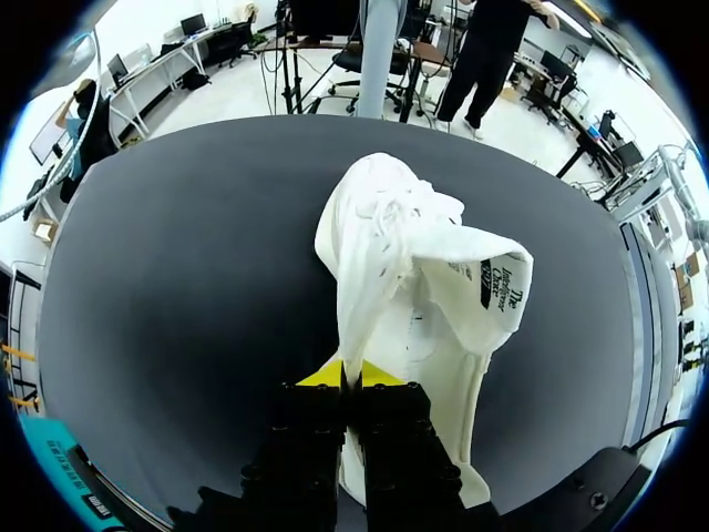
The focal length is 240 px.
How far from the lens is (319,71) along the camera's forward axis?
1.82m

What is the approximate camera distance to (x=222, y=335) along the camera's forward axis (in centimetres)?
19.7

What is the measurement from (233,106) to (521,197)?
2379mm

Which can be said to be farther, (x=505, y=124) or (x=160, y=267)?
(x=505, y=124)

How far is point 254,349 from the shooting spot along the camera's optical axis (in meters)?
0.20

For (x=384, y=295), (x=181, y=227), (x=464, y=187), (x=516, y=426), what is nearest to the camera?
(x=384, y=295)

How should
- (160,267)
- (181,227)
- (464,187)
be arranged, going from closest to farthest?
1. (160,267)
2. (181,227)
3. (464,187)

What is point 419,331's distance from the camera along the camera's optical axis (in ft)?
0.59

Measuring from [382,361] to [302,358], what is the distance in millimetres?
72

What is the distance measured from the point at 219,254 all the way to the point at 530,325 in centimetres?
36.7

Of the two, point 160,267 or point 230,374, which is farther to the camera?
point 160,267

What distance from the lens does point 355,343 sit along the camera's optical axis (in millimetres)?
115

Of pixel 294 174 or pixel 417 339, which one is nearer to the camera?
pixel 417 339

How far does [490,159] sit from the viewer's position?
1.035 feet

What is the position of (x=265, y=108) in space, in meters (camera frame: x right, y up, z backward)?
(-0.752, 1.411, -1.553)

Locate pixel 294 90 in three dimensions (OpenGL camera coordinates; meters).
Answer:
(-0.308, 0.956, -0.932)

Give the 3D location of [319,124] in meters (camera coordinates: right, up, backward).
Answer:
(-0.052, 0.230, -0.312)

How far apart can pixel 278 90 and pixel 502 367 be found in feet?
8.22

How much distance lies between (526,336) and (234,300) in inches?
12.77

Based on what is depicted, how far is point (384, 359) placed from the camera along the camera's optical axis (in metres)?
0.17

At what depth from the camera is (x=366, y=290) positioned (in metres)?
0.12

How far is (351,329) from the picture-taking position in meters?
0.12

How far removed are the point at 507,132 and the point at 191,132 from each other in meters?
2.60
